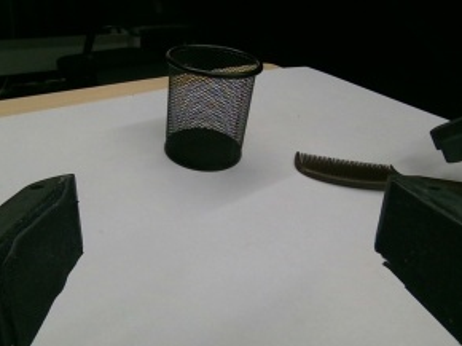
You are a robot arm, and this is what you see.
Let me know whether the cup at 211,147 exceeds 5.3 centimeters in width.
[1] No
[2] Yes
2
Figure out the length of the cup at 211,147.
[1] 6.8 centimeters
[2] 12.7 centimeters
2
What's the z-distance of the cup at 211,147 from the camera?
[1] 33.0 centimeters
[2] 66.3 centimeters
[3] 16.4 centimeters
1
